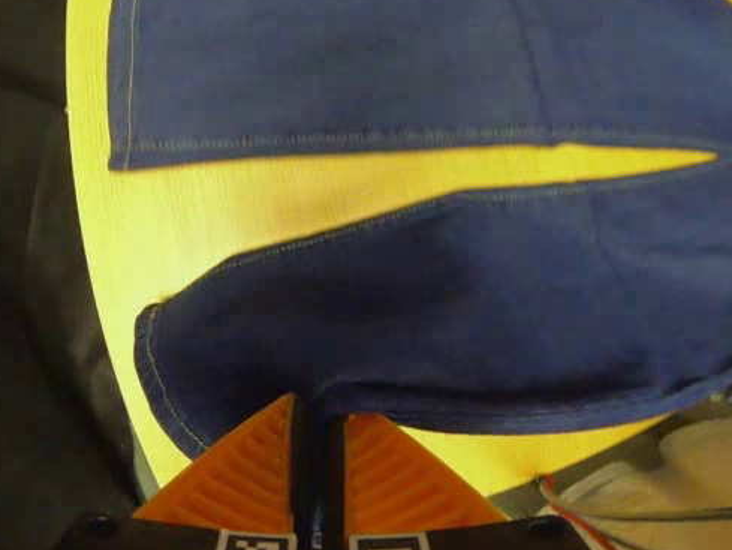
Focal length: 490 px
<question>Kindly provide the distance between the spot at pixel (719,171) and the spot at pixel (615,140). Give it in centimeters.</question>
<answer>13.7</answer>
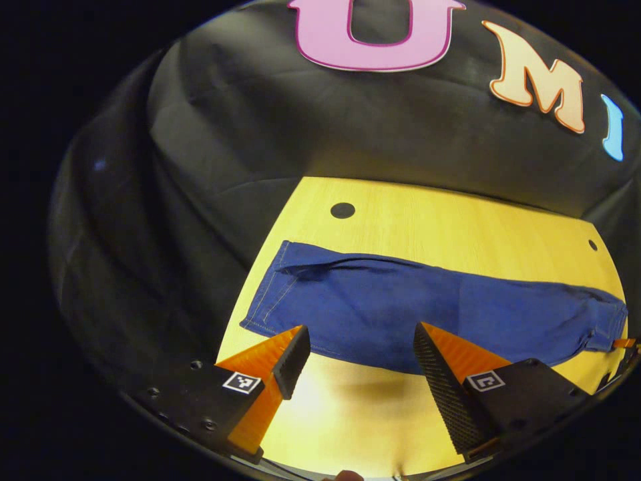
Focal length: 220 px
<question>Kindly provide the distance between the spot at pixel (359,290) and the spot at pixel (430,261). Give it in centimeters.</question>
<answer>14.9</answer>
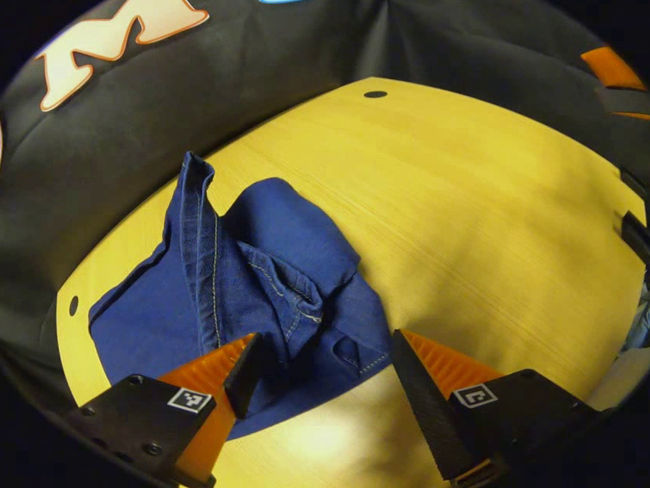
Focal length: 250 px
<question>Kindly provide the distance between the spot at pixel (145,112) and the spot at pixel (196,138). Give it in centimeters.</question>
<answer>13.2</answer>
